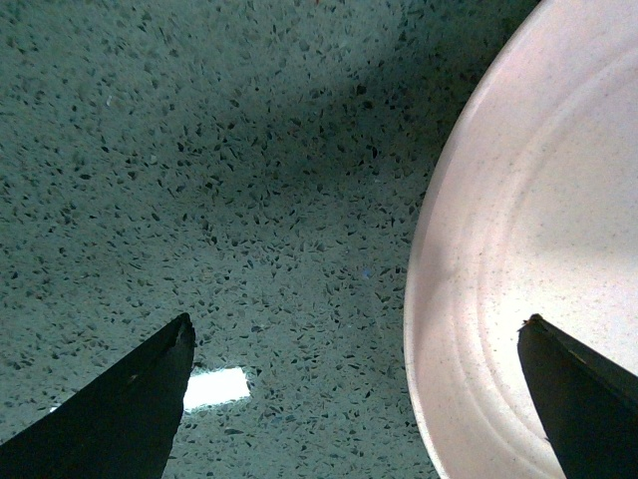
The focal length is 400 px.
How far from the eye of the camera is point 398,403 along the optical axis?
0.14 metres

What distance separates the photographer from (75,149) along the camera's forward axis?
12.1 centimetres

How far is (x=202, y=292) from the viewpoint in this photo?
0.13 metres

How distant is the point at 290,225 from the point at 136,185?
50mm

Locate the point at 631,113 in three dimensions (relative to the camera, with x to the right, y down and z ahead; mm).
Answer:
(94, -40, 119)

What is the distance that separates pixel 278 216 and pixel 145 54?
0.201 ft

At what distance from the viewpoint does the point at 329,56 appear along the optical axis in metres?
0.12

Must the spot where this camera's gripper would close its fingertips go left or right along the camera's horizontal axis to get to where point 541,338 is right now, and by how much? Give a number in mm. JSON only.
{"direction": "right", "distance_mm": 43}

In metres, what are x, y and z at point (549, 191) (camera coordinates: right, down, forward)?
(0.072, -0.017, 0.123)

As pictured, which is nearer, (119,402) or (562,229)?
(119,402)

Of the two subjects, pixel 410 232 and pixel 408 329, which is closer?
pixel 408 329

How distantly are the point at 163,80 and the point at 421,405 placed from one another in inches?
4.76

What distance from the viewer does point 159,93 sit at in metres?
0.12

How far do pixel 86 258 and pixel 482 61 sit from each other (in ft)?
0.46

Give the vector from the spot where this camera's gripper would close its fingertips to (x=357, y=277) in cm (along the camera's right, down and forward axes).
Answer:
(0.4, -1.1, 3.0)

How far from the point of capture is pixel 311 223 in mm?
127

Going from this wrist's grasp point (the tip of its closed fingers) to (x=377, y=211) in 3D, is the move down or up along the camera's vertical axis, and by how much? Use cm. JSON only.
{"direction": "up", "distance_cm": 3.2}

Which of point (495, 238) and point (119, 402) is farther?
point (495, 238)

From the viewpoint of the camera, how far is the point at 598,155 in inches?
4.75

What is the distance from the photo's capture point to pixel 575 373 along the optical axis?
0.264 ft

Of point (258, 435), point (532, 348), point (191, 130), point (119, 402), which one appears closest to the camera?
point (119, 402)

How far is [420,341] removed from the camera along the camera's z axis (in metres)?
0.11

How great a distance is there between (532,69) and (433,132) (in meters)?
0.03

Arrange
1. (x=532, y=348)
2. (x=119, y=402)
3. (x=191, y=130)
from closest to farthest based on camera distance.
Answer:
(x=119, y=402), (x=532, y=348), (x=191, y=130)

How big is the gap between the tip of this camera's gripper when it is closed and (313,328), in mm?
36

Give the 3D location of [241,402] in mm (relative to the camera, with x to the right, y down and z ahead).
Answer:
(-27, 56, 141)

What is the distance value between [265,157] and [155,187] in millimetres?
36
